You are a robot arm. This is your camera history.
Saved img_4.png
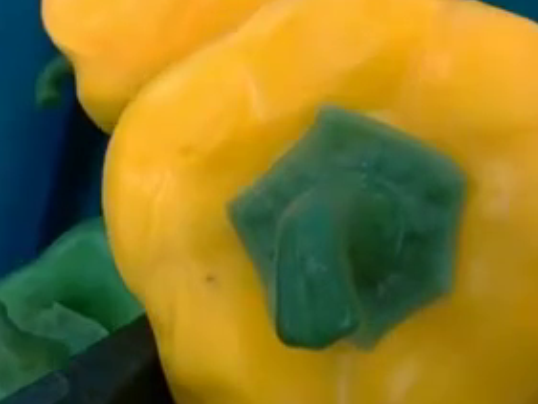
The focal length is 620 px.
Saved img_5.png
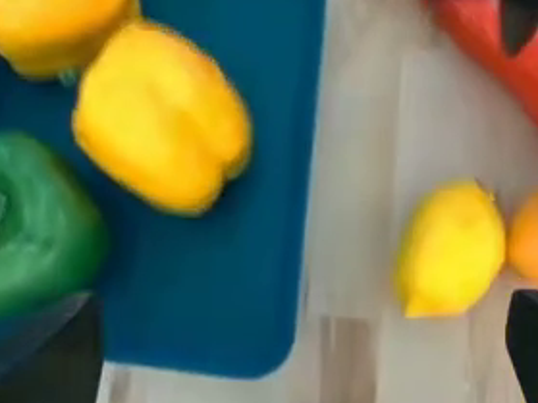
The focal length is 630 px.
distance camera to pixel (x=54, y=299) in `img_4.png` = 0.146 metres
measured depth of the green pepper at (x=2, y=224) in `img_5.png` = 0.246 metres
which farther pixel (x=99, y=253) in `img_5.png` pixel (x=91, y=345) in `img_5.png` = pixel (x=99, y=253) in `img_5.png`
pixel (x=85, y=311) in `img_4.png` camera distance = 0.145 metres
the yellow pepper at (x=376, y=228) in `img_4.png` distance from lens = 0.066 metres
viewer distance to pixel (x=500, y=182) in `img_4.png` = 0.067 metres
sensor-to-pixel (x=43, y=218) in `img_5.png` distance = 0.248 metres
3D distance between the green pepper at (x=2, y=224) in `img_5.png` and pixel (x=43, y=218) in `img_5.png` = 0.016 metres
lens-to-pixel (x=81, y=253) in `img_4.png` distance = 0.149 metres
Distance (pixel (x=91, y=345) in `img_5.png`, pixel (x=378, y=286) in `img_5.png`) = 0.237 metres
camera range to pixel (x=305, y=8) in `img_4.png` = 0.078 metres
